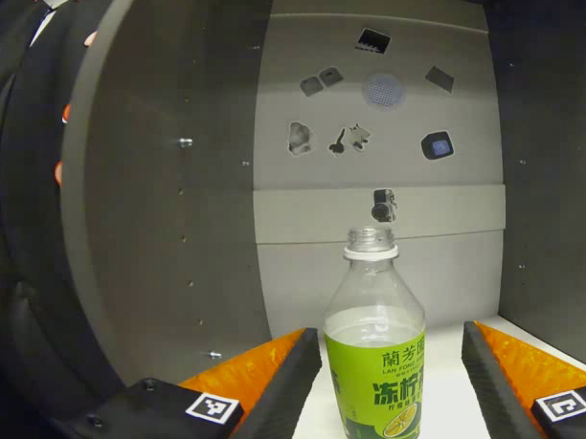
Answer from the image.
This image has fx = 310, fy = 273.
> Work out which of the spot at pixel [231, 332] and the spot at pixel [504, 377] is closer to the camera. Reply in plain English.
It looks like the spot at pixel [504, 377] is nearer.
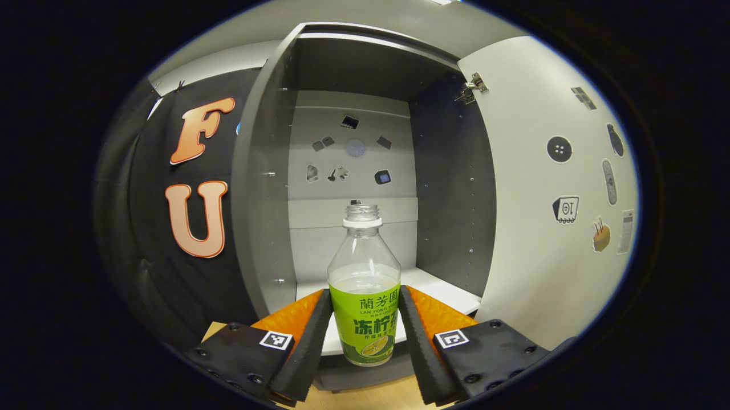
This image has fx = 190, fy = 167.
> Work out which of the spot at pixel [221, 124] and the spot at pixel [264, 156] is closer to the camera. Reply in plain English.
It looks like the spot at pixel [264, 156] is nearer.
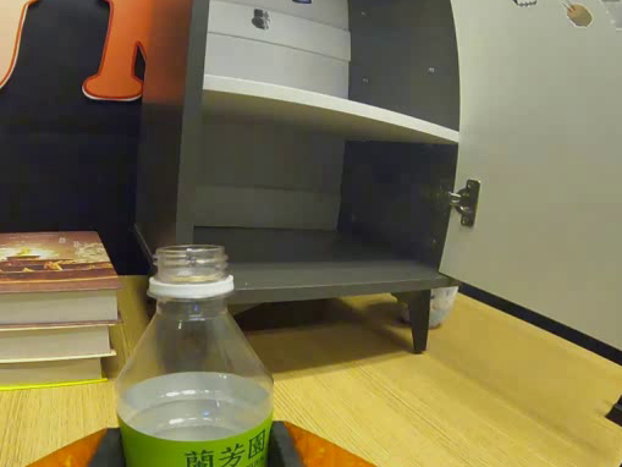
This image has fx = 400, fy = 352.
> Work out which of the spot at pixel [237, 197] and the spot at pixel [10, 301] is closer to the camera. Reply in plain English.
It looks like the spot at pixel [10, 301] is nearer.
